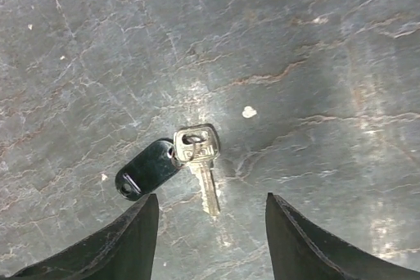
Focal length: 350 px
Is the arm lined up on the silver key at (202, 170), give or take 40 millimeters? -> Yes
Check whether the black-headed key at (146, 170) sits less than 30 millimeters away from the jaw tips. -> No
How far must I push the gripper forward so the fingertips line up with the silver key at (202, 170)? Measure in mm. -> 39
